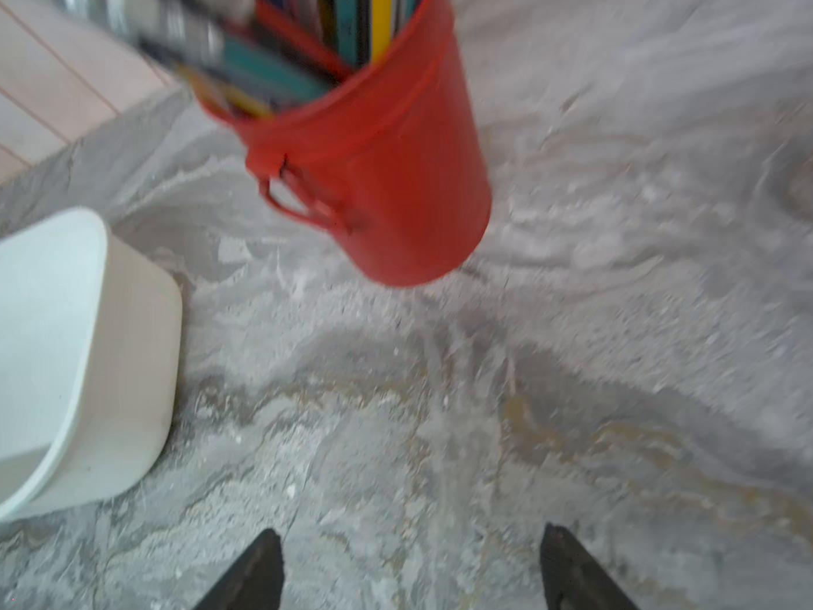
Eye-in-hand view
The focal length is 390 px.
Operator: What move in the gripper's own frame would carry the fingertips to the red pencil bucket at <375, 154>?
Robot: Left: 0.6 in, up: 3.1 in and forward: 3.3 in.
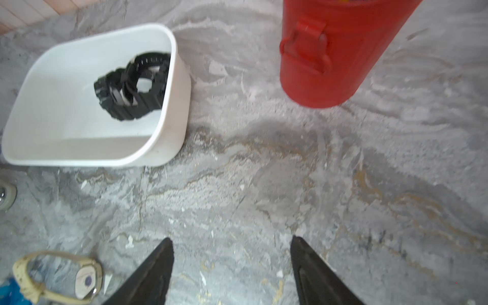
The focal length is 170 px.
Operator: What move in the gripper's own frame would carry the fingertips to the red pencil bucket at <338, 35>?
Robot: Right: 2.6 in, up: 4.0 in and forward: 2.7 in.
